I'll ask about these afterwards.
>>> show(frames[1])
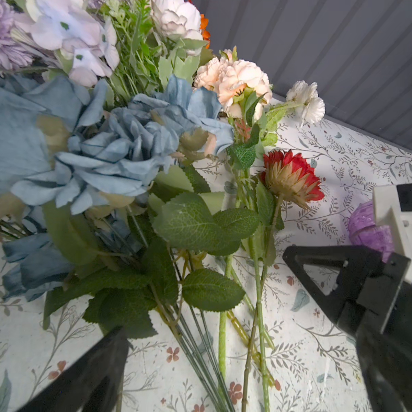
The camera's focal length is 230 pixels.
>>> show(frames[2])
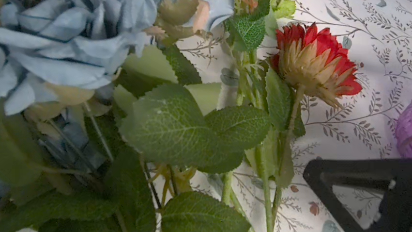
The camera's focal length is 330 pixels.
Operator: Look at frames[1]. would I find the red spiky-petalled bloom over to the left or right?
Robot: right
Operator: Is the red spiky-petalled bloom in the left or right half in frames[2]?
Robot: right
